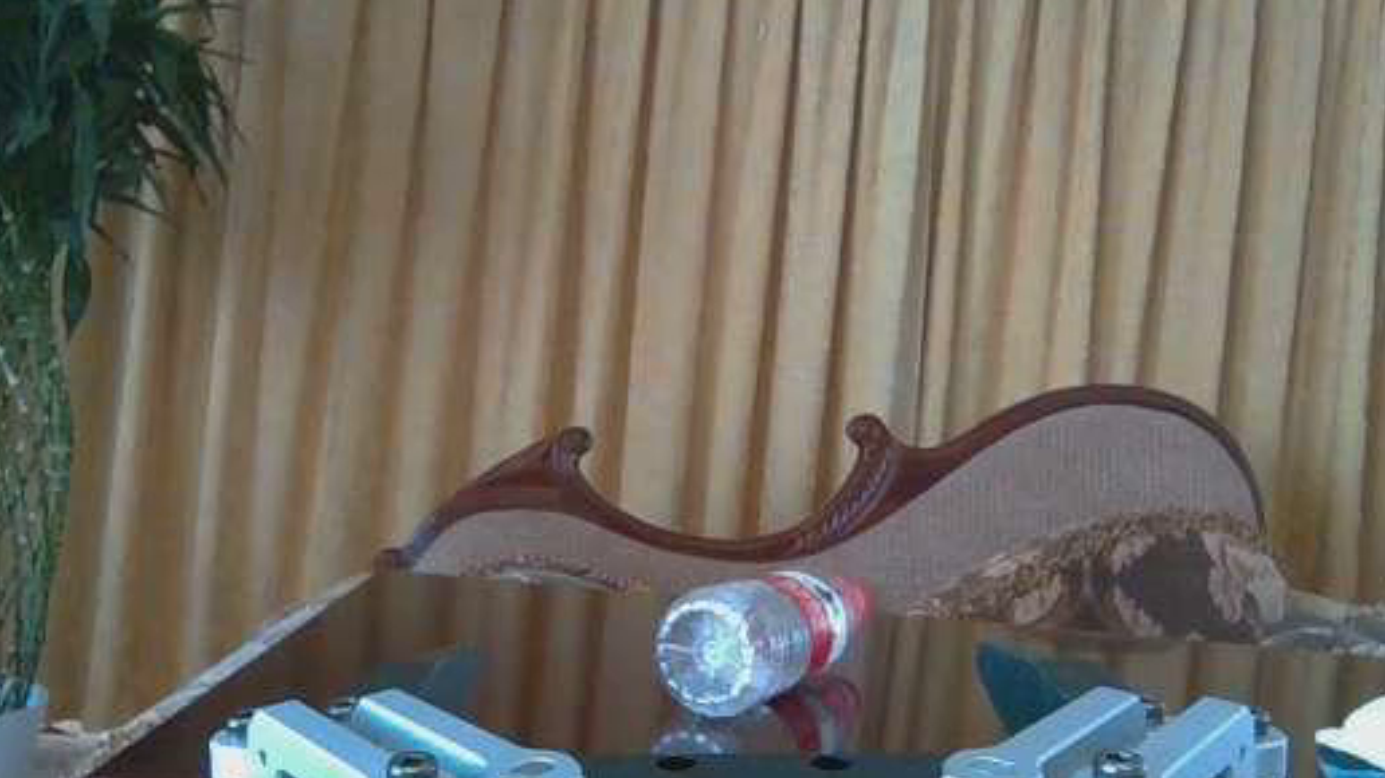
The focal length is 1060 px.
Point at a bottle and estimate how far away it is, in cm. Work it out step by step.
Pixel: (744, 639)
Opposite edges: (751, 580), (774, 693)
Apparent size = sqrt((774 - 751)^2 + (693 - 580)^2) = 115 px
True size: about 5.7 cm
Distance from the camera = focal length * true size / apparent size = 1060 * 5.7 / 115 = 52.5 cm
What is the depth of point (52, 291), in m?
1.88
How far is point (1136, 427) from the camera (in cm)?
202.9
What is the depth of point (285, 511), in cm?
248.8
